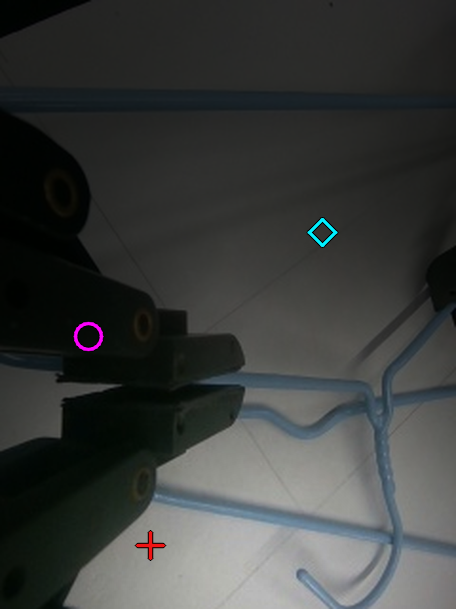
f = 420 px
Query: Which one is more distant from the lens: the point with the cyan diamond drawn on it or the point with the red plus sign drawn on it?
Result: The point with the cyan diamond drawn on it.
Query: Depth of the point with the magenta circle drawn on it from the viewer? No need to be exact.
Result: Approx. 6 centimeters.
